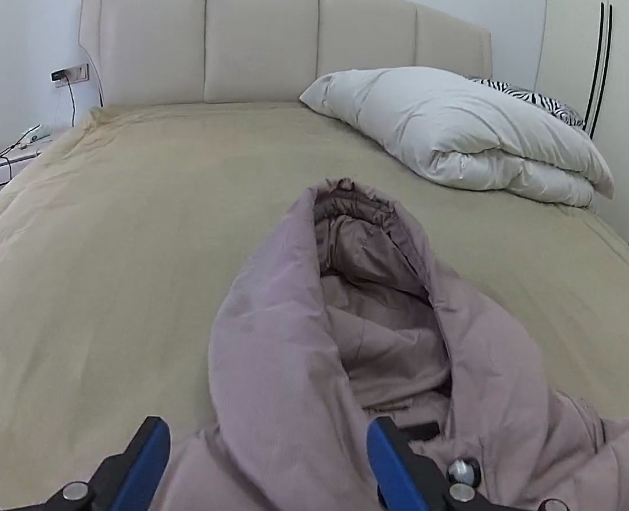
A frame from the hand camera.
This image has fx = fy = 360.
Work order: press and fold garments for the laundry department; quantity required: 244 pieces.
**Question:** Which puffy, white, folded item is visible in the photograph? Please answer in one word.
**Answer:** Duvet

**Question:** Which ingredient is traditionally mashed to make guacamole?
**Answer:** Ripe avocado

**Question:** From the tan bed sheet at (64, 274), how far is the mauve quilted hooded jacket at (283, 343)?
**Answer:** 28.9 centimeters.

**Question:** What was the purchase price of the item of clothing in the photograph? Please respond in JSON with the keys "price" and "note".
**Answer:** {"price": null, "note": "The purchase price cannot be determined from the photograph."}

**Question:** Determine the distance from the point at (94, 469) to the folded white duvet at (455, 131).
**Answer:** 78.1 centimeters.

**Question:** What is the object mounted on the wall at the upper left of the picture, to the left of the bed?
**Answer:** It is an electrical wall socket with a plug in it.

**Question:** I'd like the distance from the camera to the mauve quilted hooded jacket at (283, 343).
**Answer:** 21.0 centimeters.

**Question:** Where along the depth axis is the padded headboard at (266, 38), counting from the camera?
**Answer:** 117.0 centimeters.

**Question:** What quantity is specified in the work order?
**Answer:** The work order specifies a quantity of 244 pieces.

